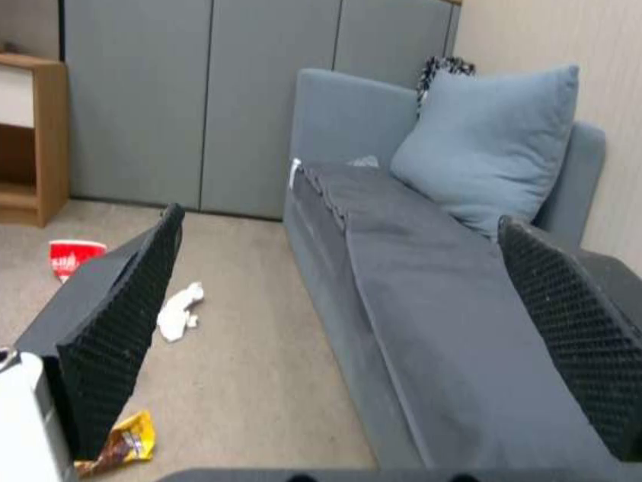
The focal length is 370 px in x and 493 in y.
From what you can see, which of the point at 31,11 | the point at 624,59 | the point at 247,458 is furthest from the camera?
the point at 31,11

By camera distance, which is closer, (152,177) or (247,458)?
(247,458)

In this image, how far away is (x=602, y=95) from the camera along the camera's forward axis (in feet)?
3.510

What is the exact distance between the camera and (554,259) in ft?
0.321

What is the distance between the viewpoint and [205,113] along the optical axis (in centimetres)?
163.3

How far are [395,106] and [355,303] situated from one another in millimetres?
1120

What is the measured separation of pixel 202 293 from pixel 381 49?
1.223m

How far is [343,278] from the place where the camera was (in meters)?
0.781

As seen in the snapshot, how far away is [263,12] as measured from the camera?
1.592m

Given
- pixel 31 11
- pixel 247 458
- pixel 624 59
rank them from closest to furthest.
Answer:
pixel 247 458 → pixel 624 59 → pixel 31 11

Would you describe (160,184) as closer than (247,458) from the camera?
No

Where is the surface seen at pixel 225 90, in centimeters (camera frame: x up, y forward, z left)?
(50.2, 162.9, 42.7)

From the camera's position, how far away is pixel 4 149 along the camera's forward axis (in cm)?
144.9

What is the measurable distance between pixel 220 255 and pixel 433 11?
1.321 meters

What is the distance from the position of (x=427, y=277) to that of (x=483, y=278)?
0.434 feet

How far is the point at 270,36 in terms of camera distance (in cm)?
162.3

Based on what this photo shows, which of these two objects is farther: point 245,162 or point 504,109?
point 245,162

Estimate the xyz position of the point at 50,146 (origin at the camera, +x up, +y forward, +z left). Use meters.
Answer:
(0.260, 1.332, 0.997)

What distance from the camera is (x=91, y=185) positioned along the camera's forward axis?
159.0 centimetres

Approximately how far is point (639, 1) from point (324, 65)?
3.637ft

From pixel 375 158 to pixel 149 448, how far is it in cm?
128.0

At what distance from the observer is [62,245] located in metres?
1.053

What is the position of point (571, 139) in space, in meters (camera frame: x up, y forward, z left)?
(0.214, 1.038, -0.700)
